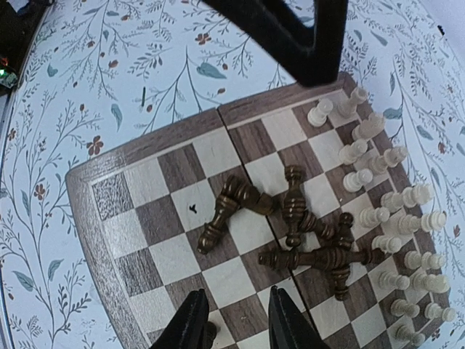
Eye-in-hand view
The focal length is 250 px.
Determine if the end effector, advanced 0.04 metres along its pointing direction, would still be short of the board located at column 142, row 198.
Yep

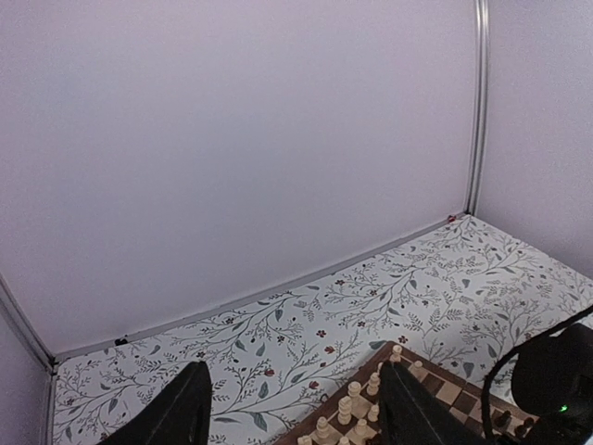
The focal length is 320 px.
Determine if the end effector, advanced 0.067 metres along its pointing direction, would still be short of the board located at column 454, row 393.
Yep

